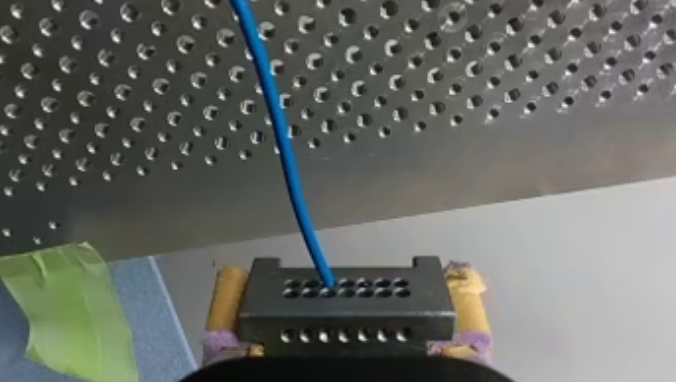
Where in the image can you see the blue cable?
(276, 115)

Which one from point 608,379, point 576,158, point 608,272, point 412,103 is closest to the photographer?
point 412,103

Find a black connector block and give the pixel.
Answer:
(345, 321)

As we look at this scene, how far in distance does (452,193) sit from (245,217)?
0.418 feet

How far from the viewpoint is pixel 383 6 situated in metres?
0.287

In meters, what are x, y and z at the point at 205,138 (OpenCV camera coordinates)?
(-0.073, -0.029, 0.328)

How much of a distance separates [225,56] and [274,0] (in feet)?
0.126

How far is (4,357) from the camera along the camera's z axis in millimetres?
456

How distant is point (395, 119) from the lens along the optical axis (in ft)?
1.068

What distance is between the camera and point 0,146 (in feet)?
1.082

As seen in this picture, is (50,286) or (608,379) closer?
(50,286)

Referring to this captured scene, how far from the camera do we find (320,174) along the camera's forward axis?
34.6 centimetres

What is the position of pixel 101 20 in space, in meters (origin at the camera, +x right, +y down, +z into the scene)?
(-0.111, -0.080, 0.282)

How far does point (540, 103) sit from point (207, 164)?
187 millimetres

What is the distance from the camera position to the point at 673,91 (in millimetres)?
318

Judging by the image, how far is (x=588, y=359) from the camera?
0.504m

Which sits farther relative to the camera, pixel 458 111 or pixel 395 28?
pixel 458 111

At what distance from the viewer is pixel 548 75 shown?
1.014 ft

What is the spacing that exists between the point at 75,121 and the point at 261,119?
3.86 inches
